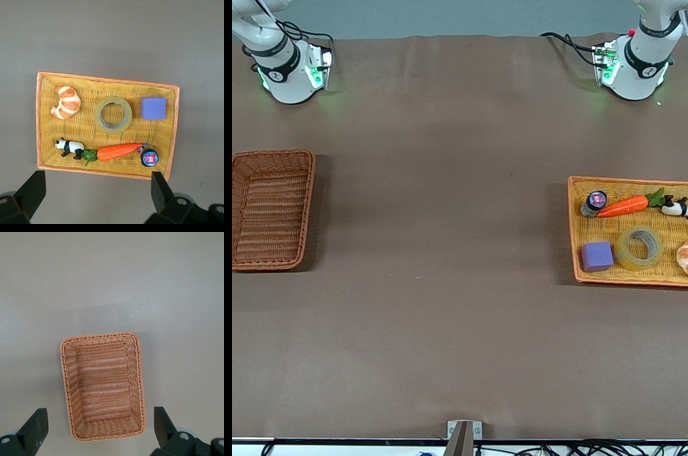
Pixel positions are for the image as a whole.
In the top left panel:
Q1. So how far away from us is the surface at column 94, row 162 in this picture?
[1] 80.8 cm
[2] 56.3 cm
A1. [2] 56.3 cm

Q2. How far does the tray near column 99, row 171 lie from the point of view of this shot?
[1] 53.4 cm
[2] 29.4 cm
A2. [1] 53.4 cm

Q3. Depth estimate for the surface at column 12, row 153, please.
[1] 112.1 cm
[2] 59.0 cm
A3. [2] 59.0 cm

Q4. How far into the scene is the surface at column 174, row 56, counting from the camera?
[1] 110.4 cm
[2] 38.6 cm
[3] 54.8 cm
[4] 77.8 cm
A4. [3] 54.8 cm

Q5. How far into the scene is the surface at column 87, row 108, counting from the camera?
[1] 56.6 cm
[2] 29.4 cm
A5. [1] 56.6 cm

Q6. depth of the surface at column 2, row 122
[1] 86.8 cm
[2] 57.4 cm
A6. [2] 57.4 cm

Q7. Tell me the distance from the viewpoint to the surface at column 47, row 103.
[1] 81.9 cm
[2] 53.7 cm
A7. [2] 53.7 cm

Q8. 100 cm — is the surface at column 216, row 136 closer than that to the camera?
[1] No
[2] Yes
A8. [2] Yes

